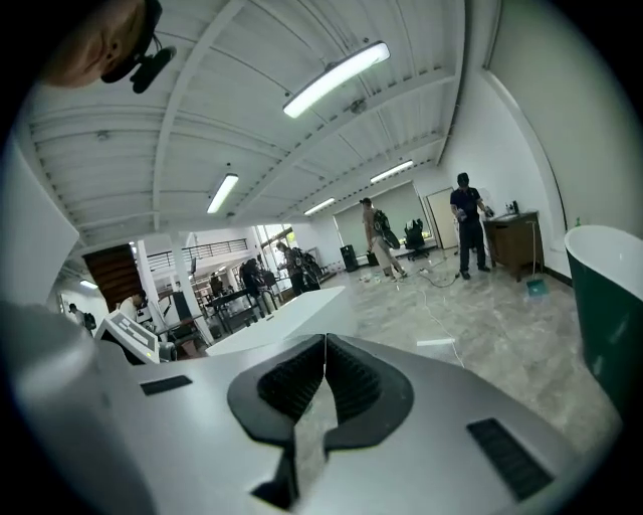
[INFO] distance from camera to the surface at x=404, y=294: 89 in
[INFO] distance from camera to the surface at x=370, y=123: 80 in
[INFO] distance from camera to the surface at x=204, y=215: 118 in
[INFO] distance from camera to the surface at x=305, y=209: 179 in
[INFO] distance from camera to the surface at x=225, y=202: 116 in
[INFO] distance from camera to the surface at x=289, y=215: 184 in
